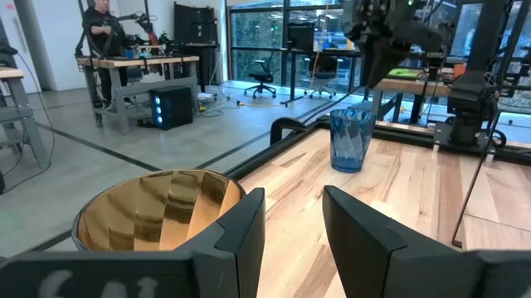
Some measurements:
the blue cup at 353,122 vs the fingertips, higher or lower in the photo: higher
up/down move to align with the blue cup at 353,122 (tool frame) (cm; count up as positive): -6.5
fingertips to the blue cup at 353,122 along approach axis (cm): 38.9
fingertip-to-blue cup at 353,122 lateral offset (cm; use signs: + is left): -14.6
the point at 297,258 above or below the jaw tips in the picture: below
